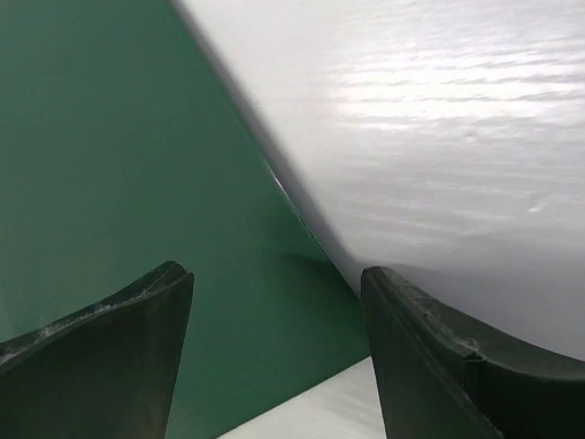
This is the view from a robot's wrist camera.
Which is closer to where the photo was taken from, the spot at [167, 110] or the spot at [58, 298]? the spot at [167, 110]
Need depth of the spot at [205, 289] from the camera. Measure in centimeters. 20.3 cm
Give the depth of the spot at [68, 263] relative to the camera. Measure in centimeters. 27.9 cm
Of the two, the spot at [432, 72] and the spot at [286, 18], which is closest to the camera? the spot at [432, 72]
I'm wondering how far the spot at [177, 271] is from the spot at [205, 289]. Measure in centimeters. 6.8 cm
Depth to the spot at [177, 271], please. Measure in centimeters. 13.7 cm
